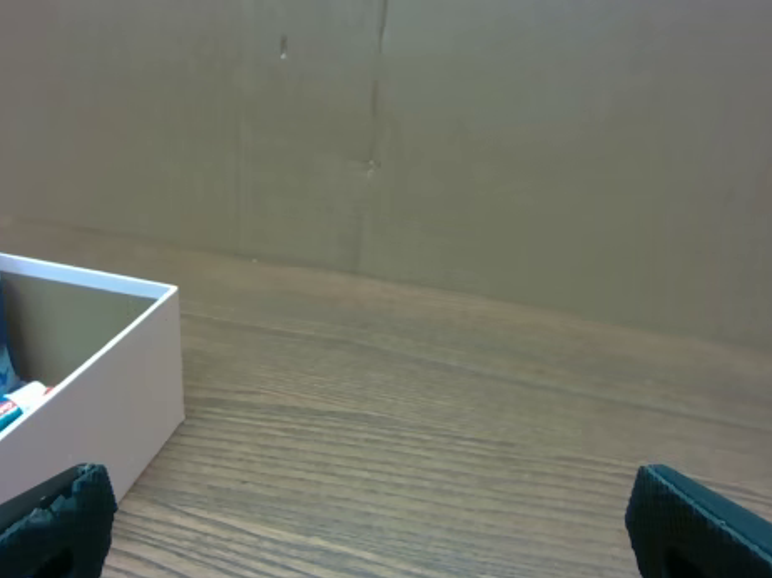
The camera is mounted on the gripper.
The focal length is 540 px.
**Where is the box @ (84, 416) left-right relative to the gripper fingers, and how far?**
Left 5.3 inches

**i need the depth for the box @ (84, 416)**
10.2 inches

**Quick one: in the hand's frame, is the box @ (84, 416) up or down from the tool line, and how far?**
Down 3.5 inches

